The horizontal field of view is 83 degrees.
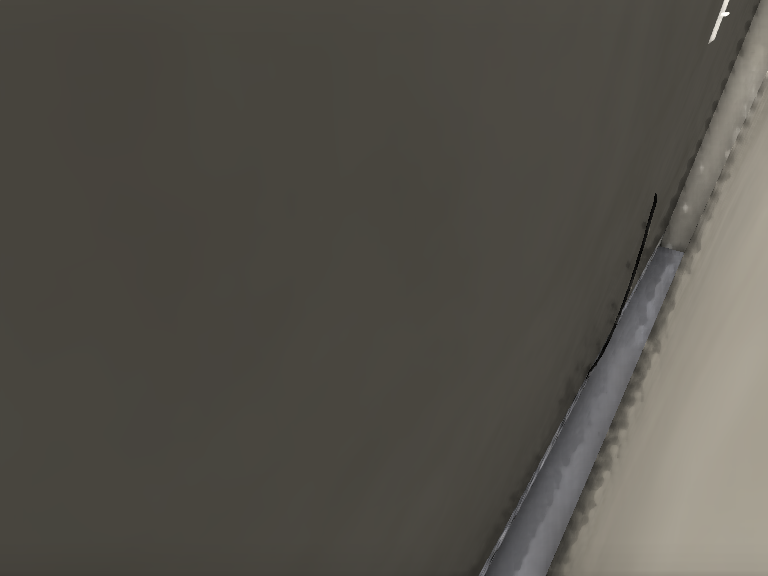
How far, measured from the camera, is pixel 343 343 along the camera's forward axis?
0.152 meters

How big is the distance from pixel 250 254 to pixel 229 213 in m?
0.012

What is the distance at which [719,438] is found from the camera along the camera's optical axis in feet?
0.269

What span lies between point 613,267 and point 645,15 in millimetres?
514

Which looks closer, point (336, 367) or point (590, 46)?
point (336, 367)

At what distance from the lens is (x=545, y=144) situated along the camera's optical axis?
246mm

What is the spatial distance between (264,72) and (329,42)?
0.020 m

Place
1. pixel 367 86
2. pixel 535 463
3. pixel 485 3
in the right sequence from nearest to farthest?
pixel 367 86 → pixel 485 3 → pixel 535 463

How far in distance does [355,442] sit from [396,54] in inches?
5.88

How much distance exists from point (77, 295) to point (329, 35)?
3.02 inches

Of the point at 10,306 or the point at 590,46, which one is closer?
the point at 10,306

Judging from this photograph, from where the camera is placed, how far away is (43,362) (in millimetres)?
76

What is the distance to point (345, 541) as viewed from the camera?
21.9cm

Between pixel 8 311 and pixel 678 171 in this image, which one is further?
pixel 678 171

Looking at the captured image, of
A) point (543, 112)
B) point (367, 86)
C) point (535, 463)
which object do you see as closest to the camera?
point (367, 86)

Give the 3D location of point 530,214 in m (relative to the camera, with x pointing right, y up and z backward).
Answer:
(0.092, 0.046, -0.270)

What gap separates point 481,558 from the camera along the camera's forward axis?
2.424 ft

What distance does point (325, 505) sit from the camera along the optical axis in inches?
7.34

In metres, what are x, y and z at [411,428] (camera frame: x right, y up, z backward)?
(0.015, -0.077, -0.237)

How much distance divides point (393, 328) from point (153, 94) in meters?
0.123

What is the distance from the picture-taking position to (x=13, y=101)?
0.061 m

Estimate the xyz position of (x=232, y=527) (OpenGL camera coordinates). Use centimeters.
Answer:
(-4.9, -7.7, -13.8)

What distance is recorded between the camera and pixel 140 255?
0.083 m
